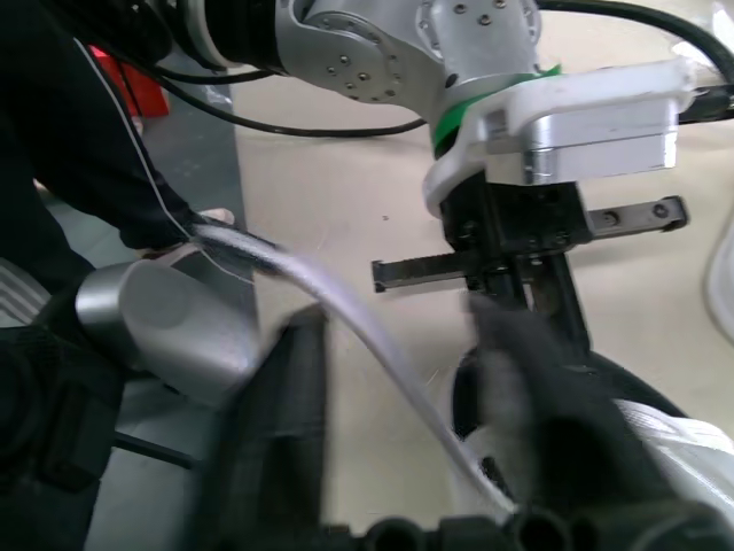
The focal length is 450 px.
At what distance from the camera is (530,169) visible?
101mm

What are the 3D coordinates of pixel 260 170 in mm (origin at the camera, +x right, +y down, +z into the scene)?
(-66, -67, 270)

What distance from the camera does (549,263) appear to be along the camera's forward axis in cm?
14.8

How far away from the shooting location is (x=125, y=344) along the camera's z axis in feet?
1.081

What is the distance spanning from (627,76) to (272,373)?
3.44 inches

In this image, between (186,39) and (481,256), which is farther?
(186,39)

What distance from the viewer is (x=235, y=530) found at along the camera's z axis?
5.7cm

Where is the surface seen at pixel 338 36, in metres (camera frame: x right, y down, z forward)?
(-0.012, -0.098, 0.176)

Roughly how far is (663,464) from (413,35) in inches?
6.12

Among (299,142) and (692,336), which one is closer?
(692,336)

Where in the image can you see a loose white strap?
(343, 310)

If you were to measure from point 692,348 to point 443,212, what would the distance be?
13.4 cm

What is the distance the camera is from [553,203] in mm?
143

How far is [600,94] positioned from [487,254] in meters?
0.067

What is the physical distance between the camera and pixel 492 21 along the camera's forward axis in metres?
0.161

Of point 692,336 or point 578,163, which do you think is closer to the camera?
point 578,163

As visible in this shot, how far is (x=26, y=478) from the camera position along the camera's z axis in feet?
0.760

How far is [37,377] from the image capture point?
0.253 metres
